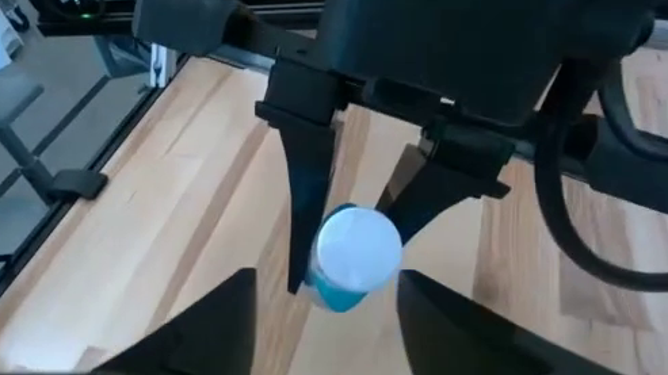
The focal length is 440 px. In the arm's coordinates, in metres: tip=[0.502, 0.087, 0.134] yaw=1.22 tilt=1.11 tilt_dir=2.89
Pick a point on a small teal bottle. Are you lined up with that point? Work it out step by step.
Small teal bottle: at (357, 255)
Spot straight below the gripper: (333, 303)
Error right in the image ≈ 0.008 m
Error up in the image ≈ 0.010 m
Image right, in the arm's axes = (cos(yaw), sin(yaw)) = (cos(1.22), sin(1.22)) = (0.344, 0.939)
Image up, in the arm's axes = (-sin(yaw), cos(yaw)) = (-0.939, 0.344)
Move = error right × image right + error up × image up = 0.008 × (0.344, 0.939) + 0.010 × (-0.939, 0.344) = (-0.007, 0.011) m
Goal = tip + move = (0.502, 0.087) + (-0.007, 0.011) = (0.495, 0.098) m
Distance to move = √((-0.007)² + 0.011²) = 0.013 m
Lined up (within 0.02 m)? 0.013 < 0.02, so yes
